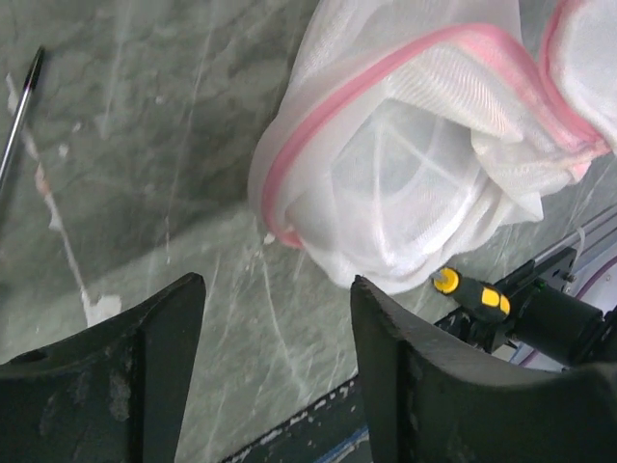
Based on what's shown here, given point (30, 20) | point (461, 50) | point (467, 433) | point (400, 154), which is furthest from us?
point (400, 154)

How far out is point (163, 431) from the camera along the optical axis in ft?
0.331

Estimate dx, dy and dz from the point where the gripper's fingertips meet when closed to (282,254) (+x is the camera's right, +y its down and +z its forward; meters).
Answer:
(-0.001, -0.007, 0.060)

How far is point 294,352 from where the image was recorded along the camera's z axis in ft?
0.802

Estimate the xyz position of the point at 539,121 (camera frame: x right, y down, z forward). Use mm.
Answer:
(103, -49, 189)

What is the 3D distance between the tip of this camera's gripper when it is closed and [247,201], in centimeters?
5.0

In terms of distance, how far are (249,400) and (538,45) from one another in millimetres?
294

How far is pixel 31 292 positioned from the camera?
141 mm

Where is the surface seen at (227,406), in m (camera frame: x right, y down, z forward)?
(-0.045, 0.096, 0.225)

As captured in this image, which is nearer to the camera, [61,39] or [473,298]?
[61,39]

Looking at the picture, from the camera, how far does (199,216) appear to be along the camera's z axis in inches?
6.76

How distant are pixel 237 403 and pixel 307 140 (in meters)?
0.155

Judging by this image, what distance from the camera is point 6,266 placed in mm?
133

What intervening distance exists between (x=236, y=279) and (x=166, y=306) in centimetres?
9.1

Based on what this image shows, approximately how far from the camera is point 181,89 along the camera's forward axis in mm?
148

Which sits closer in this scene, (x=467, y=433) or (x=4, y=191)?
(x=467, y=433)

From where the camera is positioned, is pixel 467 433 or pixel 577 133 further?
pixel 577 133

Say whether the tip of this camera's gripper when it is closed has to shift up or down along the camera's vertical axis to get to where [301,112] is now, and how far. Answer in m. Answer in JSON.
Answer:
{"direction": "up", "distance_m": 0.063}

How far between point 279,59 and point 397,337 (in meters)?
0.125

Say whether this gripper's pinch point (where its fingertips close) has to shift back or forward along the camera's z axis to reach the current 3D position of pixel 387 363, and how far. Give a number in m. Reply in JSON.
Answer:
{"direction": "back", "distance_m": 0.058}

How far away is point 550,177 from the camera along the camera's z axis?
8.25 inches

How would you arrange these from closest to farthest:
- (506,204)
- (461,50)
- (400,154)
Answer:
(461,50)
(400,154)
(506,204)

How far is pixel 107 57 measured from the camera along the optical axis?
130mm

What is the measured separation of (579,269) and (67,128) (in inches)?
22.92

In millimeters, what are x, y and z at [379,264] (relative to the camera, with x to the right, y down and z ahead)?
(37, 17, 219)

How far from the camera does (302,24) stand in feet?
0.553

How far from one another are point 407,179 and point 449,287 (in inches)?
4.07
